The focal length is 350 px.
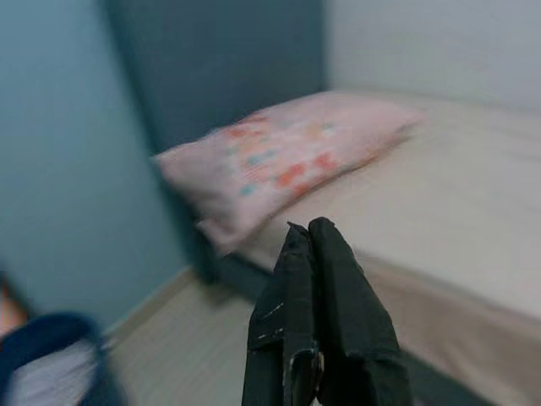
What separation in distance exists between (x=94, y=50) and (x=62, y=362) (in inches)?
30.09

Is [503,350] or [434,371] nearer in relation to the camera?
[503,350]

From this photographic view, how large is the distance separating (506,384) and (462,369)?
0.222 feet

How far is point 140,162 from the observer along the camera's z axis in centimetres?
94.4

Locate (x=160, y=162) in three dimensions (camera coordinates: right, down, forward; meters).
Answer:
(-0.293, -0.099, 0.886)

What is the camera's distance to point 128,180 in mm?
932

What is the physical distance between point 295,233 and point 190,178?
0.774m

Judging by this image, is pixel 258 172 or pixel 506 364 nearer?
pixel 506 364

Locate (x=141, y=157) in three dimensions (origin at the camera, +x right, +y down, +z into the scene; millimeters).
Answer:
(-362, -119, 942)

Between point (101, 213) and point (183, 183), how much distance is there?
243 millimetres

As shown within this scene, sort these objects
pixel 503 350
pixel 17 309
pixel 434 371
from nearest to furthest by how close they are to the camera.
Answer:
pixel 503 350, pixel 434 371, pixel 17 309

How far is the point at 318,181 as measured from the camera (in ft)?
2.721

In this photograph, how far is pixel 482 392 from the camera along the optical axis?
631mm

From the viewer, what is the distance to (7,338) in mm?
813

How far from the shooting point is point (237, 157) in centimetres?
79.4

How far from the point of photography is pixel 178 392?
3.006 feet

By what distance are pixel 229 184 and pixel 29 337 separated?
0.633 meters

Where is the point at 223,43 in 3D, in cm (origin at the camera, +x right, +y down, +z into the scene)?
(-13.8, -43.1, 94.1)

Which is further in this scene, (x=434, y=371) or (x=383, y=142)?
(x=383, y=142)

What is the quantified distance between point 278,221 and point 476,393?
51.2cm

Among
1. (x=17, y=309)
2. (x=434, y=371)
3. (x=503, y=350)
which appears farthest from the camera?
(x=17, y=309)

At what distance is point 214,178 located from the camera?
2.573 ft

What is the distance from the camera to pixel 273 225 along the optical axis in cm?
80.8
